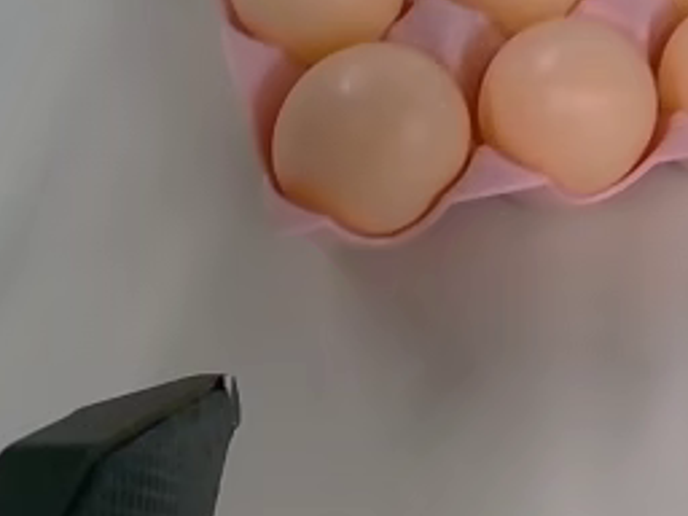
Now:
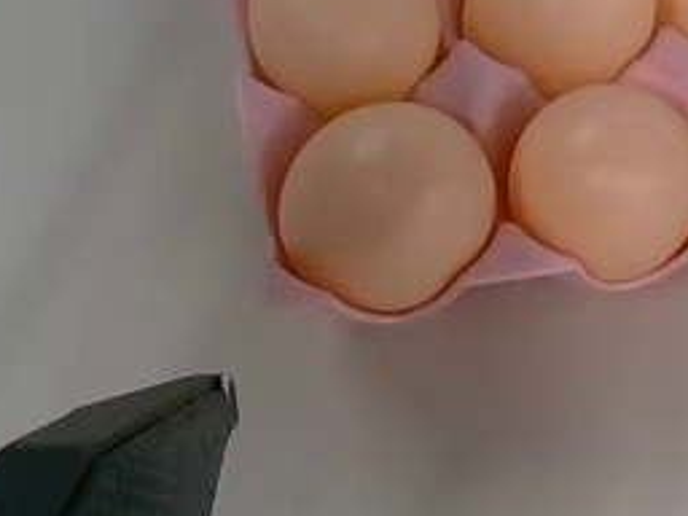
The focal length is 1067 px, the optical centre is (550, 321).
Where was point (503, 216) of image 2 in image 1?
[478, 140]
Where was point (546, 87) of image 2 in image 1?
[505, 25]
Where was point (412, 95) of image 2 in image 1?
[386, 37]
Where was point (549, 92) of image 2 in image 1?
[508, 30]
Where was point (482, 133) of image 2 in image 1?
[452, 67]
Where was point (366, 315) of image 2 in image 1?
[359, 237]
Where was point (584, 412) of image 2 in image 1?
[561, 317]
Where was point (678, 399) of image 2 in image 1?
[645, 300]
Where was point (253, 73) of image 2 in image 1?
[235, 26]
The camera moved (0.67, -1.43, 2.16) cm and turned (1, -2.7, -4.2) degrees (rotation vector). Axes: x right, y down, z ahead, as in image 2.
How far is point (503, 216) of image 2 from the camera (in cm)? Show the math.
Match in image 1: (478, 140)
Lens distortion: small
Corrected for the turn = (478, 140) rotated by (-1, 2.7, 4.2) degrees = (541, 156)
Parallax in y = 156 − 216 = -60 px
Pixels from centre = 156 − 321 = -165 px
Depth = (focal length × move down − pixels from centre × move ahead) ÷ parallax = (1067 × (-1.43) − (-165) × 2.16) ÷ (-60) = (-1525.81 − (-356.4)) ÷ (-60) = -1169.41 ÷ (-60) = 19.5 cm
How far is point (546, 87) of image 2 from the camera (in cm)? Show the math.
Match in image 1: (505, 25)
Lens distortion: small
Corrected for the turn = (505, 25) rotated by (-1, 2.7, 4.2) degrees = (576, 44)
Parallax in y = 44 − 87 = -43 px
Pixels from centre = 44 − 321 = -277 px
Depth = (focal length × move down − pixels from centre × move ahead) ÷ parallax = (1067 × (-1.43) − (-277) × 2.16) ÷ (-43) = (-1525.81 − (-598.32)) ÷ (-43) = -927.49 ÷ (-43) = 21.6 cm
